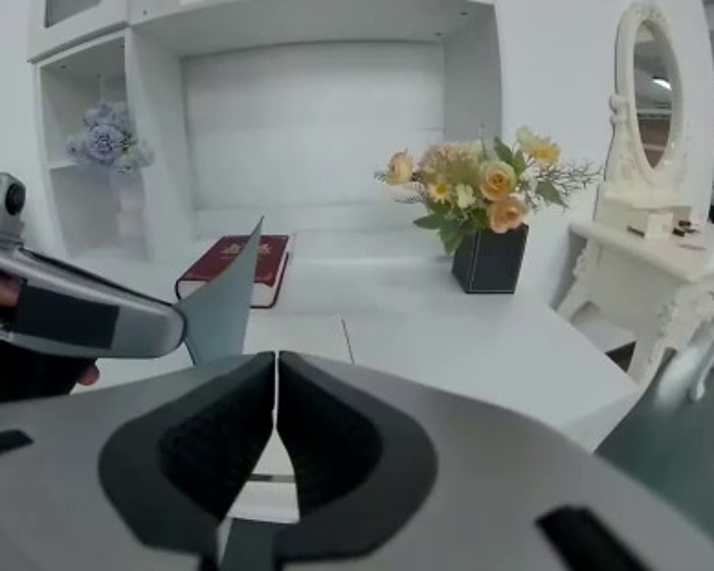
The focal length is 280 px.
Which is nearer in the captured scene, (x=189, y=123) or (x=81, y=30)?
(x=81, y=30)

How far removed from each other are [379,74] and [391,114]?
110 mm

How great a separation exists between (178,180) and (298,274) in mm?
390

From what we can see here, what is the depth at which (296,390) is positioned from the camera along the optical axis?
97 mm

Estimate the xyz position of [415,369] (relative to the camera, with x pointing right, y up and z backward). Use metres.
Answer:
(0.068, -0.097, -0.334)

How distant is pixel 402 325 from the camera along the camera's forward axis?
40.8 centimetres

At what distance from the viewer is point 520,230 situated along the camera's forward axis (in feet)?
1.414

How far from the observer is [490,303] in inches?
18.19

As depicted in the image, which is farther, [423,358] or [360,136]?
[360,136]

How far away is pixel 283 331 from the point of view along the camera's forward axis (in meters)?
0.363

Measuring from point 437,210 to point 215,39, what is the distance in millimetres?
599

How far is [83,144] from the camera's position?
10.84 inches

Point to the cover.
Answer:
(223,283)

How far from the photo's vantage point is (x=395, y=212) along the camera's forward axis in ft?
2.486

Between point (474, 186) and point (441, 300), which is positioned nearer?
point (474, 186)

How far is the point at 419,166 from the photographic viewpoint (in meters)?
0.339

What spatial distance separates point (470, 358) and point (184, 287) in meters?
0.413

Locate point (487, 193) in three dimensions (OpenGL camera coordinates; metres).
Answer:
(0.142, 0.090, -0.287)
